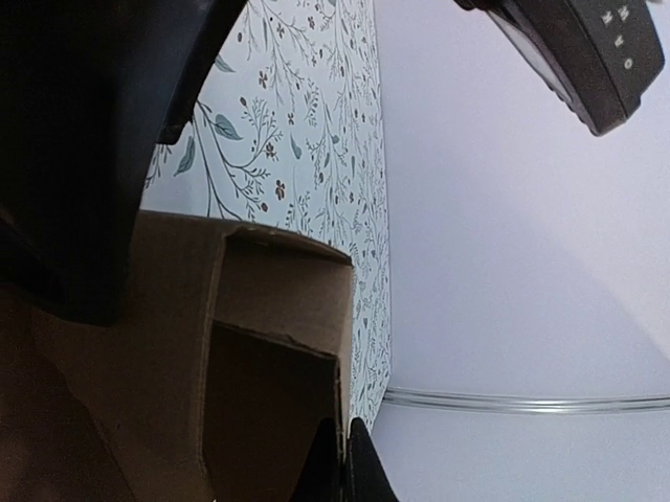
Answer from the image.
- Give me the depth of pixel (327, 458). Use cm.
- 6.7 cm.
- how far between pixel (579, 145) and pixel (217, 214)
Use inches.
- Around 25.8 in.
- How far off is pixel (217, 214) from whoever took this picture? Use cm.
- That's 21.8 cm.
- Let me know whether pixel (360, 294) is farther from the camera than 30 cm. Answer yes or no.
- yes
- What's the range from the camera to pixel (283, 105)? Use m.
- I'd say 0.290 m.
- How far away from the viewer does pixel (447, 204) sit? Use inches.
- Close to 26.6 in.
